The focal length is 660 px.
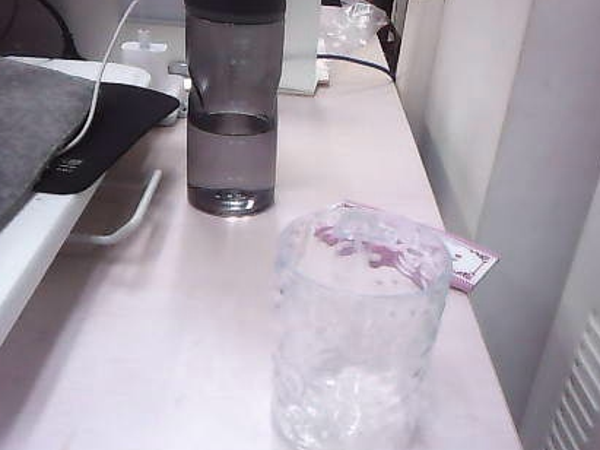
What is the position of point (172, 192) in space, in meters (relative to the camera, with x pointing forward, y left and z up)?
(0.544, 0.105, 0.027)

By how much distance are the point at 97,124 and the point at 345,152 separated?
0.816ft

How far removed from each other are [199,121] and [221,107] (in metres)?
0.022

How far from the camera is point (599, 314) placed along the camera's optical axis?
0.472 metres

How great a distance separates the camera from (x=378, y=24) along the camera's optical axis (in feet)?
3.739

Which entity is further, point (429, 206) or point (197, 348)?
point (429, 206)

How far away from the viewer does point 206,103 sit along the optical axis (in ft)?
1.569

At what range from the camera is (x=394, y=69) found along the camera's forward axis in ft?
3.314

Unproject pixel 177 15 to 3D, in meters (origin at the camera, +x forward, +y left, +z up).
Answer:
(0.742, 0.137, 0.234)

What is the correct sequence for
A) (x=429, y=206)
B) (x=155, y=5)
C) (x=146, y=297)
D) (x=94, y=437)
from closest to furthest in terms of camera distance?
(x=94, y=437), (x=146, y=297), (x=429, y=206), (x=155, y=5)

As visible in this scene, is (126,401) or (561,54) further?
(561,54)

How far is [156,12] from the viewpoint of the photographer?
0.741 meters

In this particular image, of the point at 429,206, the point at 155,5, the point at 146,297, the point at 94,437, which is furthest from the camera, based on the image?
the point at 155,5

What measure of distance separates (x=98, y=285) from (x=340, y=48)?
65.7 cm

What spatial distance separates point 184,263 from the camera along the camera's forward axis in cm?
45.0

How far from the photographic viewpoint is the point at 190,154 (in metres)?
0.506

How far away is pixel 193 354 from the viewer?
36.9 centimetres

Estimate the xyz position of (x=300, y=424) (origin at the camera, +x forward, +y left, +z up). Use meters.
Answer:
(0.311, 0.000, -0.094)

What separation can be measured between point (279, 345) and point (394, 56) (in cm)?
84.2

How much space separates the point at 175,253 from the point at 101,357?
0.115m

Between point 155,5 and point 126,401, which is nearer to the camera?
point 126,401

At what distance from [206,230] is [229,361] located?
15.1cm

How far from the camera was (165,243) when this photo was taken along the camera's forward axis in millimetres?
472
